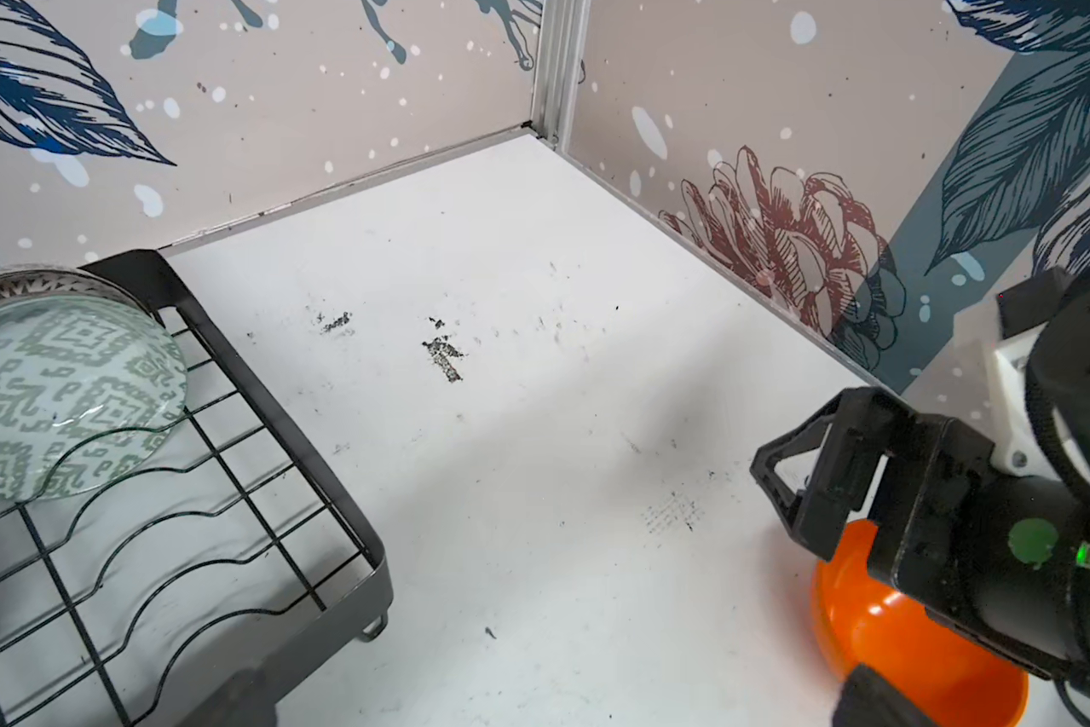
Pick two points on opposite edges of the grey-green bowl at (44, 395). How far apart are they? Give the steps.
True span ~ 10.8 cm
Edges: (35, 298), (57, 496)
Span in the image = sqrt((57 - 35)**2 + (496 - 298)**2) = 199 px
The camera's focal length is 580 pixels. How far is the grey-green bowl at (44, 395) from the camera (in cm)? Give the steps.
Distance from the camera = focal length * true span / span in the image = 580 * 10.8 / 199 = 31.5 cm
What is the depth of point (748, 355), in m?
0.51
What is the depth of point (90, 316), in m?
0.34
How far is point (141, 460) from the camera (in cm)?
35.7
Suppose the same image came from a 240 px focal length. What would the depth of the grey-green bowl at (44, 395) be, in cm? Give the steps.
Distance from the camera = focal length * true span / span in the image = 240 * 10.8 / 199 = 13.0 cm
